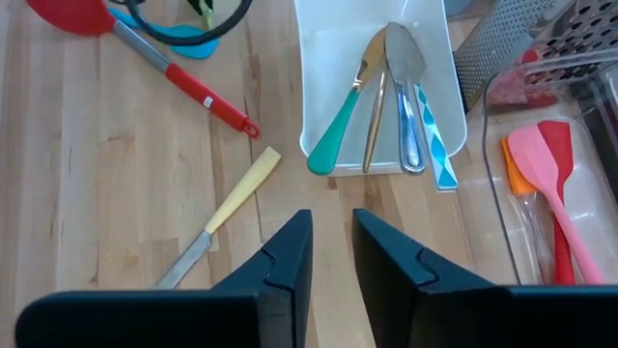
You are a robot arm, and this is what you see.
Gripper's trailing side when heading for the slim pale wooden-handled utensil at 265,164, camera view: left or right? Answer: right
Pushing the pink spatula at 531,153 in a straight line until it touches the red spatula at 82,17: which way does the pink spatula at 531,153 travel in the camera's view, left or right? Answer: left
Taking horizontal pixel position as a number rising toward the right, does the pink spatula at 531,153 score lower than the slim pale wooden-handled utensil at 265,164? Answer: no
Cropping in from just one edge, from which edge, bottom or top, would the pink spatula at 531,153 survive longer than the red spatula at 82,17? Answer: top
